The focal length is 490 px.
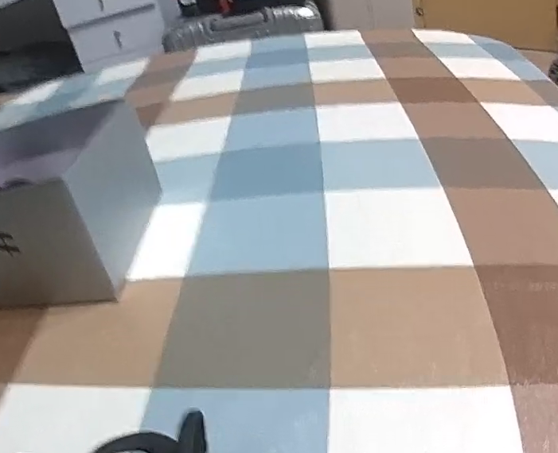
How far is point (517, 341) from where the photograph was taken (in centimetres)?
16.5

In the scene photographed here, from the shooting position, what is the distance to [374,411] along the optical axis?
148 millimetres

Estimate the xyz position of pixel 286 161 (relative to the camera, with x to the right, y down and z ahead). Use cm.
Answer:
(0.6, -3.9, 29.6)

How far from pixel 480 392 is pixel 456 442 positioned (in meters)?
0.022

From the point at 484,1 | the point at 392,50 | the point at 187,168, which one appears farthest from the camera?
the point at 484,1

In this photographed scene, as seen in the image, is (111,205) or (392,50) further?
(392,50)

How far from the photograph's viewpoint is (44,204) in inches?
7.01

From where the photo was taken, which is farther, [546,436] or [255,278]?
[255,278]

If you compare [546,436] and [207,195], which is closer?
[546,436]

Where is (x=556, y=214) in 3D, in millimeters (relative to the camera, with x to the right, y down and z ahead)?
(146, -15, 227)

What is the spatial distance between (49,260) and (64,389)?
59mm

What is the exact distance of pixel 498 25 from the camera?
78.19 inches

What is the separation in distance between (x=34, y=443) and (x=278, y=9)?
1.391m

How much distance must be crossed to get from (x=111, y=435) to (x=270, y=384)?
5.8 centimetres

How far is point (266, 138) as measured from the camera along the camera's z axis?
1.081ft

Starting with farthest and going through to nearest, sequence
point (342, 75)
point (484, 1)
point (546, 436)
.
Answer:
point (484, 1)
point (342, 75)
point (546, 436)

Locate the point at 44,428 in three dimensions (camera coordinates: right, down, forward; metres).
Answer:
(-0.083, 0.072, 0.151)

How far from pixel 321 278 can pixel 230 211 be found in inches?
2.86

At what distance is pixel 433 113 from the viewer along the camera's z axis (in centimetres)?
33.9

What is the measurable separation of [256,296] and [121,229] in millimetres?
72

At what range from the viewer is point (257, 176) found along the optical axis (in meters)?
0.285

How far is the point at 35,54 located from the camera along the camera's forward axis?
1.788 metres

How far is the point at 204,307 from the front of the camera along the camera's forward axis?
19.7cm
